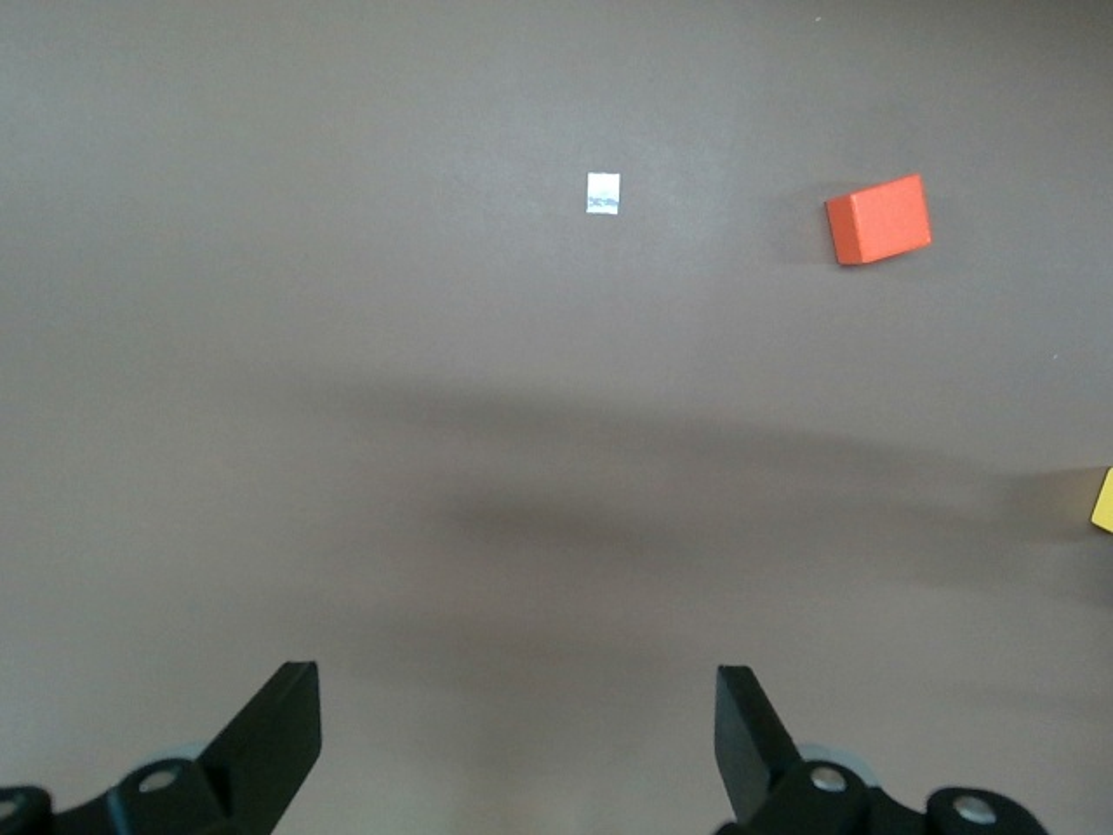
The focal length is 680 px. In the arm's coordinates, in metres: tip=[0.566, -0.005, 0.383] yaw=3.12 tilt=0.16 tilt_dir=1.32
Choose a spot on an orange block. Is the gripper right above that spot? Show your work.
Orange block: at (879, 221)
Where the gripper would land: (566, 387)
Gap right in the picture ≈ 0.217 m
Gap up in the picture ≈ 0.122 m
Picture right, in the arm's axes = (cos(yaw), sin(yaw)) = (cos(3.12), sin(3.12)) = (-1.000, 0.022)
Picture up, in the arm's axes = (-sin(yaw), cos(yaw)) = (-0.022, -1.000)
Move = gap right × picture right + gap up × picture up = 0.217 × (-1.000, 0.022) + 0.122 × (-0.022, -1.000) = (-0.220, -0.117) m
Target = tip + move = (0.566, -0.005) + (-0.220, -0.117) = (0.346, -0.122) m
Distance to move = √((-0.220)² + (-0.117)²) = 0.249 m
Lined up (within 0.02 m)? 0.249 ≥ 0.02, so no
